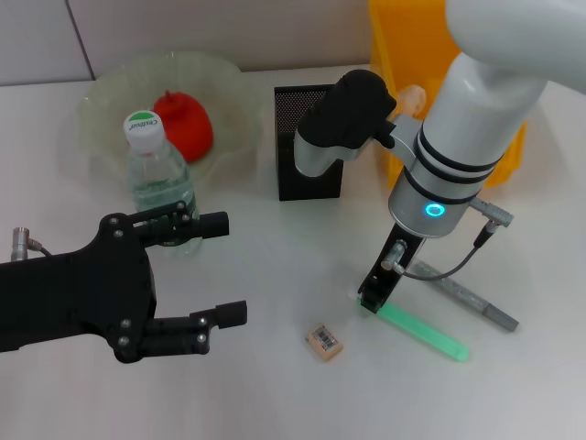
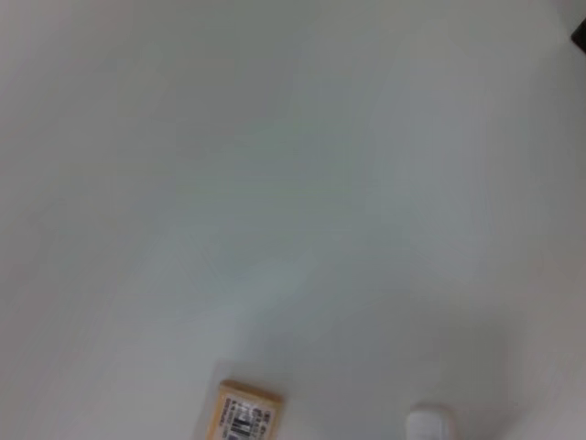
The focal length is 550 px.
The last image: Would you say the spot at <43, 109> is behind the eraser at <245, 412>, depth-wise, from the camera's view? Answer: Yes
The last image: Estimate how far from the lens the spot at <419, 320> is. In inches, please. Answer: 7.6
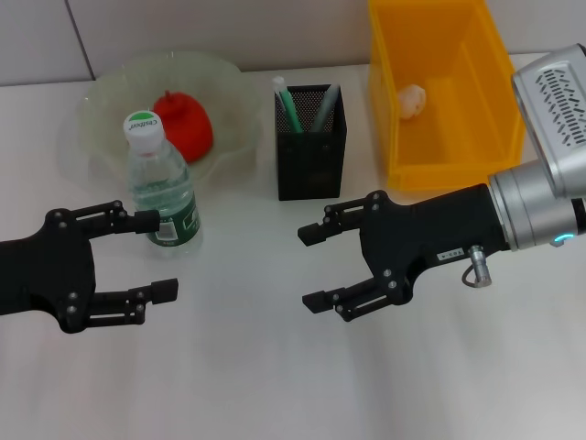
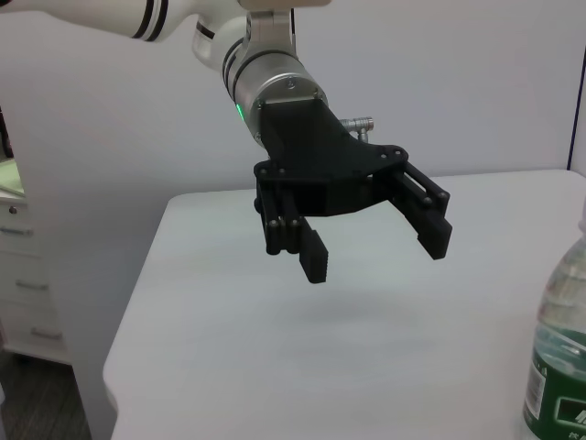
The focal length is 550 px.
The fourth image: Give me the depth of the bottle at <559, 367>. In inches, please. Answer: 12.1
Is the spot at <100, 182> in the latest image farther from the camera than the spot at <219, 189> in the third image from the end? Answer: Yes
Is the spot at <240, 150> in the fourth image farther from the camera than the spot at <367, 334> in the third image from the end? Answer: Yes
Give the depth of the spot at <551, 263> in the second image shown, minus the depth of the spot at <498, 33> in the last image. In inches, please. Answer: -22.2
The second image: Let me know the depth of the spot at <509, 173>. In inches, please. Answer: 7.7
